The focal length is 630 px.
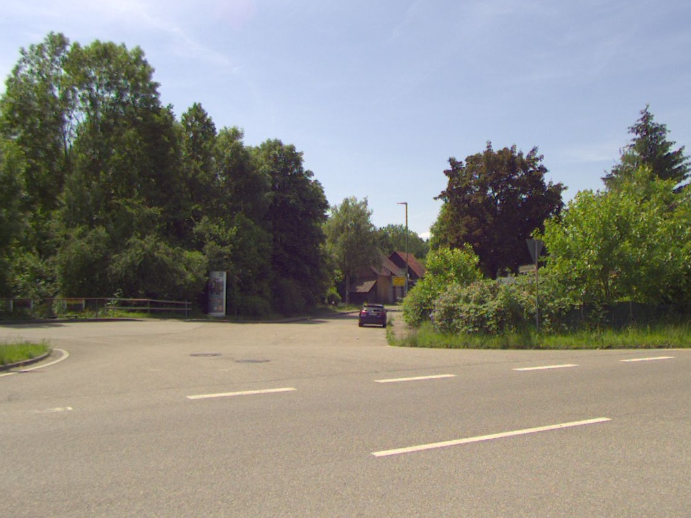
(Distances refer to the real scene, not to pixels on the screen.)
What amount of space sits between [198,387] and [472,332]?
1186 centimetres

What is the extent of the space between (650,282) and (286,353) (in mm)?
12543

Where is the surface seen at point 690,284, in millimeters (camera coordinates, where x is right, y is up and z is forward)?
(10998, -778, 20072)

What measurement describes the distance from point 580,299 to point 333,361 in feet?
33.6

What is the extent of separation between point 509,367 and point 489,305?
8214 mm

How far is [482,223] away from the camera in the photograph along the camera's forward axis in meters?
46.9

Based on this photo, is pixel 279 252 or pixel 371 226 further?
pixel 371 226

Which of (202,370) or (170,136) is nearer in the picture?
(202,370)

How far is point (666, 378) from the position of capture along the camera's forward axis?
9508 millimetres

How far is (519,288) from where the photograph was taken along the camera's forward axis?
19.4 metres

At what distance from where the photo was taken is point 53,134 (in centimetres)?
4422

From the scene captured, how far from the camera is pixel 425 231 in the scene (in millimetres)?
78730

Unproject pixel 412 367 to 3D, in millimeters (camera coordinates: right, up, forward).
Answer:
(1168, -1821, 10951)

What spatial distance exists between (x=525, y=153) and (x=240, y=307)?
77.0 feet

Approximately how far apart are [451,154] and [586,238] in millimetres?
33055

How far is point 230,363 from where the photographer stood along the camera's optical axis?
11885 mm

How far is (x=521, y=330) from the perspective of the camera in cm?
1841

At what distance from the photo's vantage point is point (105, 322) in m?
28.6

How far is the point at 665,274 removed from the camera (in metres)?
19.7

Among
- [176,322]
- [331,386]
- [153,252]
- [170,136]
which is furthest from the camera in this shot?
[170,136]

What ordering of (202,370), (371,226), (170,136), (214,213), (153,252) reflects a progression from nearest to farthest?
(202,370) < (153,252) < (214,213) < (170,136) < (371,226)

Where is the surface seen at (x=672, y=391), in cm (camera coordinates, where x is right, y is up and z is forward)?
(430, -168, 824)

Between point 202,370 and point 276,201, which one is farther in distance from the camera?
point 276,201
